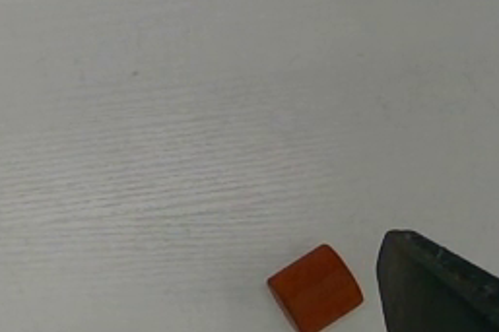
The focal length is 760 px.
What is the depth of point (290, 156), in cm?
33.4
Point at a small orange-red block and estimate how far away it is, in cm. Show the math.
Position in the image: (315, 290)
Edges: (284, 311), (349, 269)
Size in the image = sqrt((349 - 284)**2 + (311 - 269)**2) = 77 px
Actual size ~ 3.1 cm
Depth = focal length * actual size / size in the image = 760 * 3.1 / 77 = 30.6 cm
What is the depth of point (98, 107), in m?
0.340
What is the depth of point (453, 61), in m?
0.339
